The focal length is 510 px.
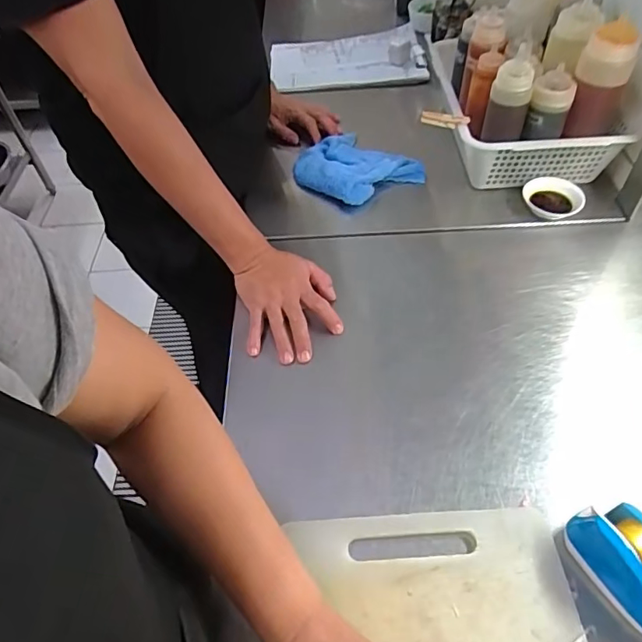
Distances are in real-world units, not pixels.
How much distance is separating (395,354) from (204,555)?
0.343 meters

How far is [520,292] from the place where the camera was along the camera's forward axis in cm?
68.1

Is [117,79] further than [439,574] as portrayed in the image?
Yes

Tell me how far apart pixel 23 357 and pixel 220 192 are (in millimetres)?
427

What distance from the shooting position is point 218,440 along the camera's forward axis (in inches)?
15.75

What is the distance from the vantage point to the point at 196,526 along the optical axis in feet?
1.277

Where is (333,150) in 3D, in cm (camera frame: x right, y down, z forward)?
(2.2, -29.4, 87.4)

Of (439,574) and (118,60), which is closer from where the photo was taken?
(439,574)

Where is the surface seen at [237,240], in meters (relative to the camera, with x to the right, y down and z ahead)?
(-0.111, -0.107, 0.672)

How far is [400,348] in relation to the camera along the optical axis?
0.649 m

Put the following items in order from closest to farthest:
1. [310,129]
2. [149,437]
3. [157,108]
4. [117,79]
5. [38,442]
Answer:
[38,442]
[149,437]
[117,79]
[157,108]
[310,129]

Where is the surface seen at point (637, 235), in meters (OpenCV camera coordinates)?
(0.469, -0.126, 0.748)

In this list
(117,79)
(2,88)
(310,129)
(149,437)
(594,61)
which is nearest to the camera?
(149,437)

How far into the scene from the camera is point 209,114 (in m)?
0.872

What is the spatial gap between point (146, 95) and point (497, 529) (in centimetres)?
58.2

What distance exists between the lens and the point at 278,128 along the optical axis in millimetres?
926

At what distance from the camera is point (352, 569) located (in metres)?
0.466

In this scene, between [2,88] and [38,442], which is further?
[2,88]

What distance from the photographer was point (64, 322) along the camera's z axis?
0.276 m

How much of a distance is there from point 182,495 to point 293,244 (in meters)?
0.465

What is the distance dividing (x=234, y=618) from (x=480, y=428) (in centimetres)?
31.2

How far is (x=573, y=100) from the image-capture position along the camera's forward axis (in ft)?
2.431

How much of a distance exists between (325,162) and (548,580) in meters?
0.678
